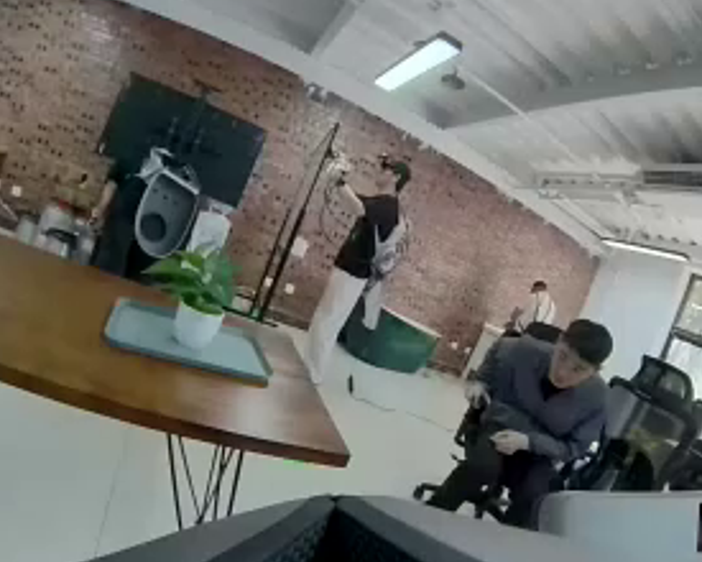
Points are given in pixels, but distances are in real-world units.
As the crow flies, point (190, 111) to point (685, 180) is 13 ft.
The estimated depth of point (90, 476) from the camera is 4 ft.
The distance from point (37, 37) to point (279, 251) is 11 ft.
Point (624, 21) and point (90, 476) are 11 ft apart.
From the viewpoint of this photo, point (190, 111) is 9 ft away.
The additional distance from the camera to point (279, 251), beyond point (624, 21), is 6 ft.
For point (685, 180) versus point (62, 295), closer to the camera is point (62, 295).
As far as I can tell, point (37, 37) is 9 ft from the camera.
